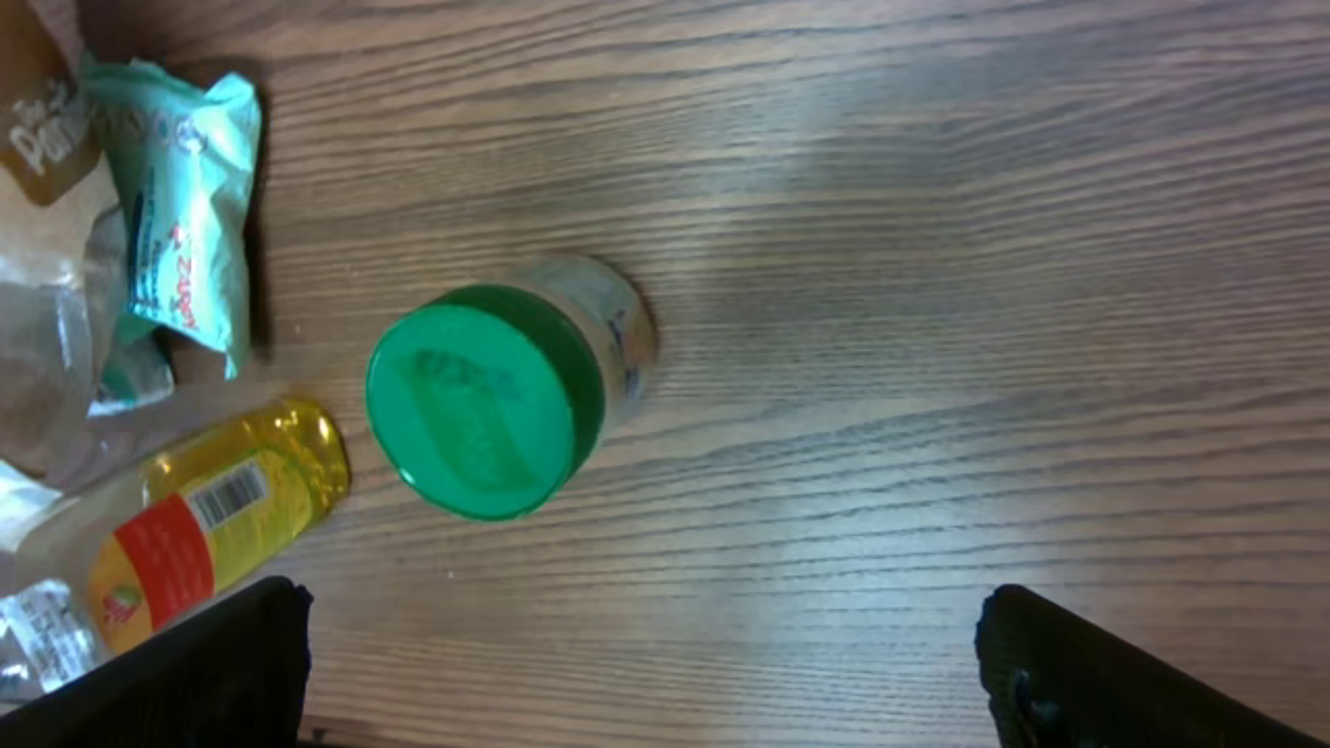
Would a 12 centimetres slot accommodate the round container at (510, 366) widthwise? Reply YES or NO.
YES
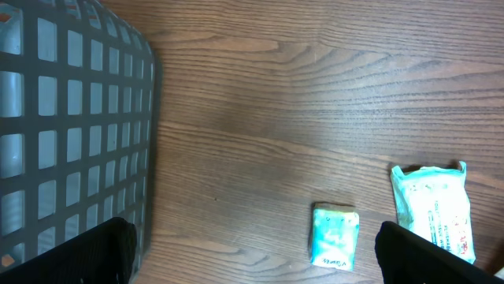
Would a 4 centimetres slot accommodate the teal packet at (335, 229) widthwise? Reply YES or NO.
NO
